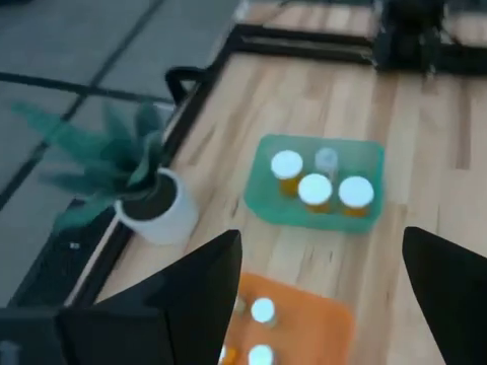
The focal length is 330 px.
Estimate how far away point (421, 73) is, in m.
0.624
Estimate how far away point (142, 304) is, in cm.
5.9
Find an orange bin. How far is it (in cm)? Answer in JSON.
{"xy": [308, 339], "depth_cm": 41.6}
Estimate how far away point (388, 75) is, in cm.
63.0
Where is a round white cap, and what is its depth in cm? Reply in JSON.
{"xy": [355, 188], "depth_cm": 44.1}
